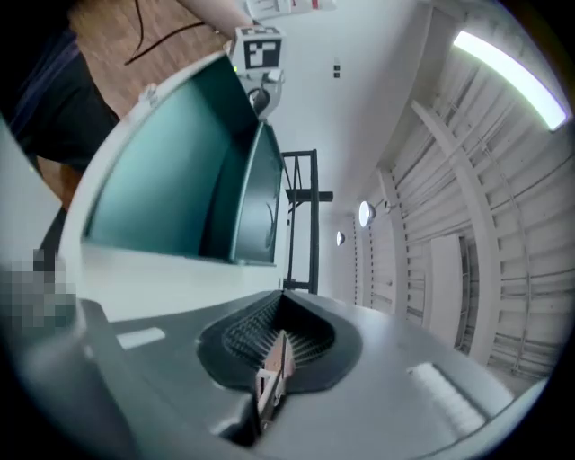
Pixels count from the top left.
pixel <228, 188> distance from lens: 17.3 centimetres
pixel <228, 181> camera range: 17.7 centimetres
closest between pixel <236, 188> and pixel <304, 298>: Pixel <304, 298>
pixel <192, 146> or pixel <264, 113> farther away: Pixel <264, 113>
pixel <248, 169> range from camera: 16.8 centimetres
